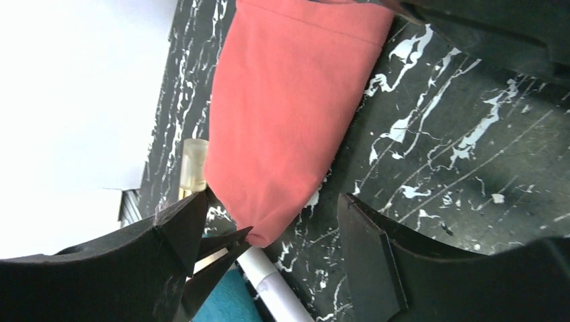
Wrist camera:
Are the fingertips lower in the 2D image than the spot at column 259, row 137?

yes

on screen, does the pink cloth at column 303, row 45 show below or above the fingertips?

above

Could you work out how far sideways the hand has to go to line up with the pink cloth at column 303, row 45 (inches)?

1.0 inches right

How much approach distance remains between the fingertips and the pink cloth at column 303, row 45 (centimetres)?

roughly 16.6 centimetres

